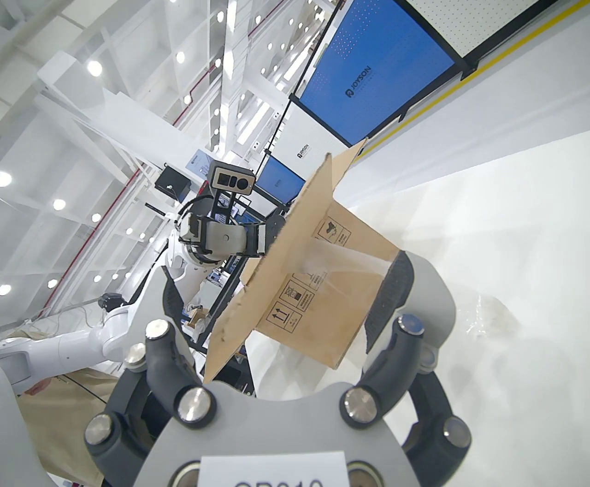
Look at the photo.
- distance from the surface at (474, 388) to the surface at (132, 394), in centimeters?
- 27.1 cm
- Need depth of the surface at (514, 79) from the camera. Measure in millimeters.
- 1126 mm
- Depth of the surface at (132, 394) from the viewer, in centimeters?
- 7.1 cm
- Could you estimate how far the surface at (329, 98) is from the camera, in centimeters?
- 234.2 cm
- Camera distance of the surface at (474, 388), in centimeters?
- 19.6 cm
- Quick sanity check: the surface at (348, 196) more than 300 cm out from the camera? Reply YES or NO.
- NO
